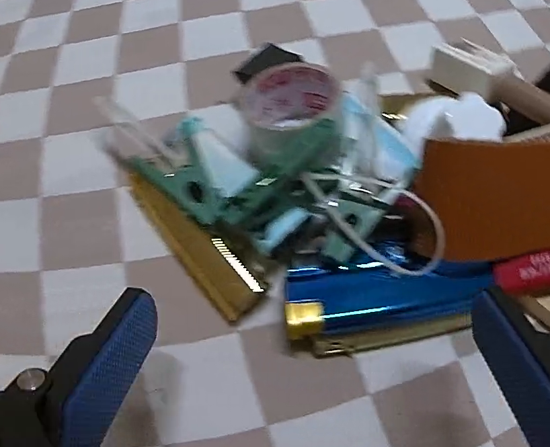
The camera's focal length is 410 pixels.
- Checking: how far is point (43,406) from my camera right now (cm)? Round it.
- 7 centimetres.
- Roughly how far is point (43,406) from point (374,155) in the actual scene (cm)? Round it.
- 14 centimetres.
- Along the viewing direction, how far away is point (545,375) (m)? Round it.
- 0.07 metres.
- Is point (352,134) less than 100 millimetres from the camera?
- No.
